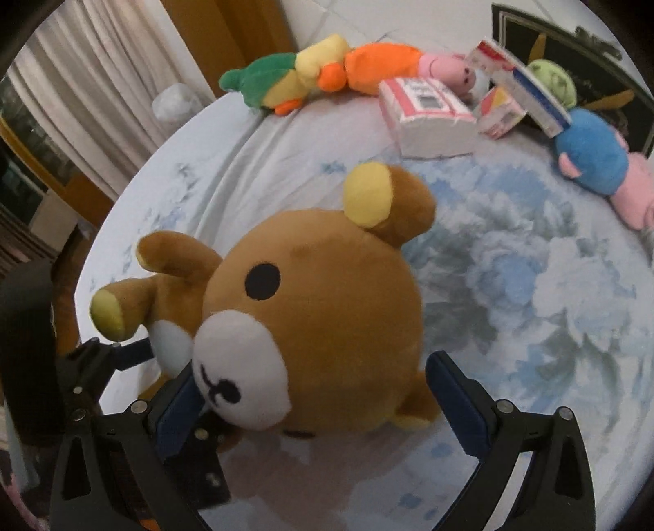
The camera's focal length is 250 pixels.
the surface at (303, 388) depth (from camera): 3.2 in.
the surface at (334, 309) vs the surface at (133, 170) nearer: The surface at (334, 309).
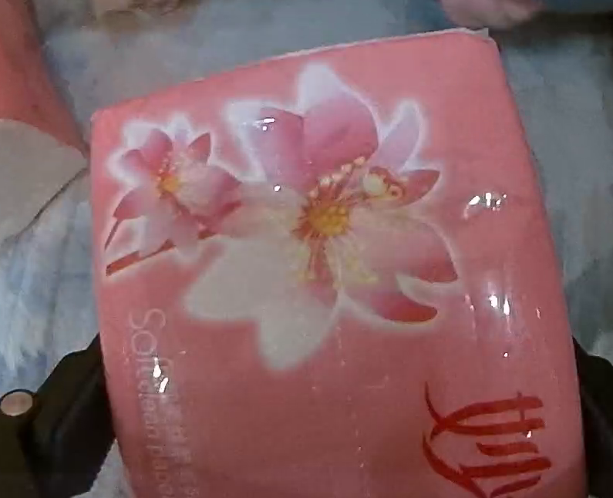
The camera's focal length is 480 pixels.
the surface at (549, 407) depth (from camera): 2.7 in.
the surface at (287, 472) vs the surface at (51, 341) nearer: The surface at (287, 472).
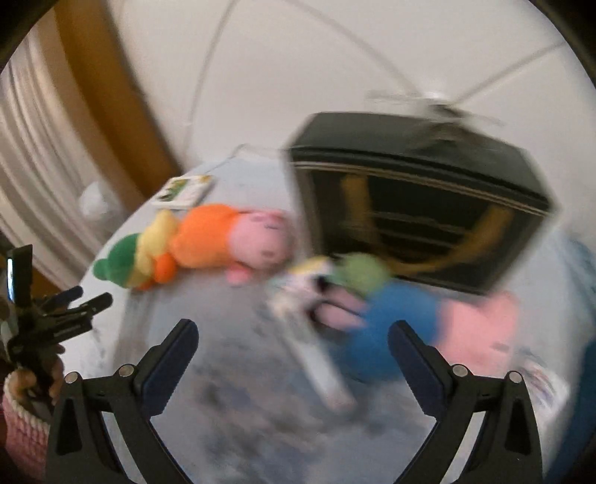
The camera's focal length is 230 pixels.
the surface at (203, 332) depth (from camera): 11.7 in.
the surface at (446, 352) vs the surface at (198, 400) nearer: The surface at (446, 352).
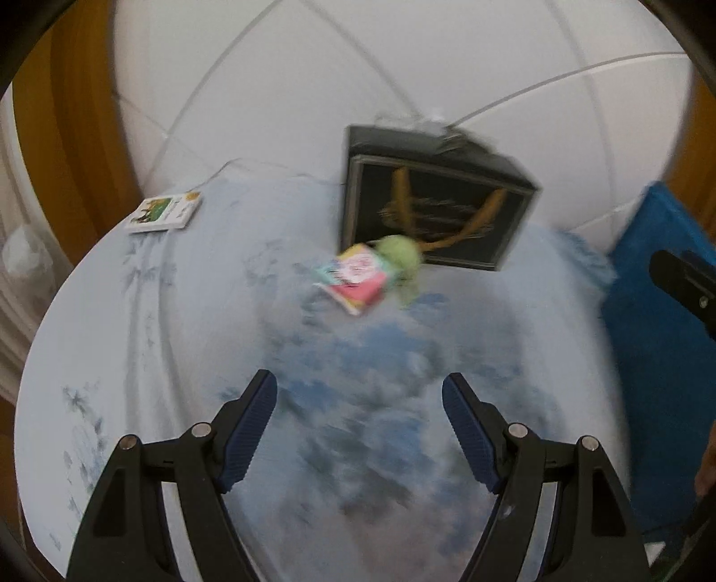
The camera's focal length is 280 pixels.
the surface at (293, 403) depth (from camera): 10.8 in.
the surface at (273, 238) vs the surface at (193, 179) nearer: The surface at (273, 238).
